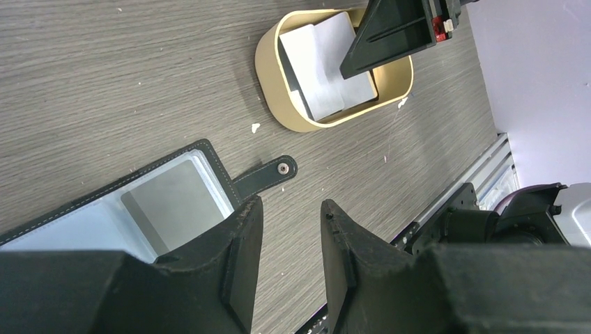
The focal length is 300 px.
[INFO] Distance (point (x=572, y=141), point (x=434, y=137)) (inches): 12.2
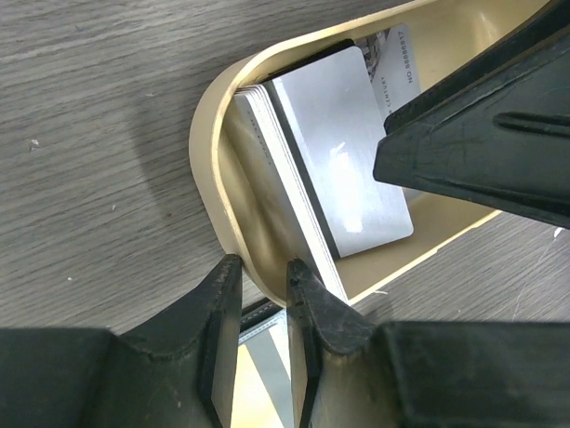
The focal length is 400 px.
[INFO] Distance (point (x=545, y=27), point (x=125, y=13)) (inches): 5.7
